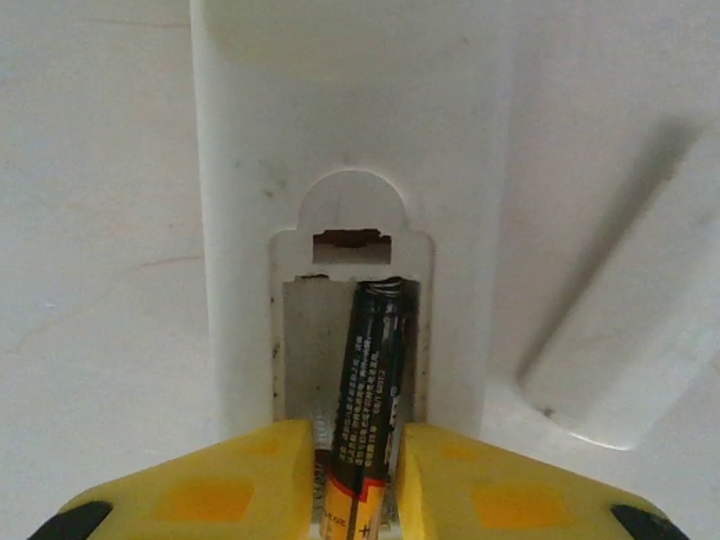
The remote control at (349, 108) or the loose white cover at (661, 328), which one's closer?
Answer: Pretty sure it's the remote control.
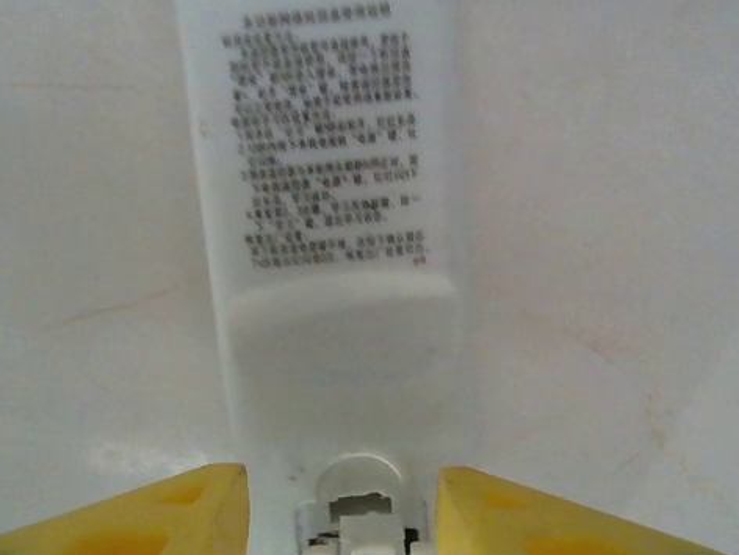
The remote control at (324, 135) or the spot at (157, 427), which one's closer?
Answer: Pretty sure it's the remote control at (324, 135).
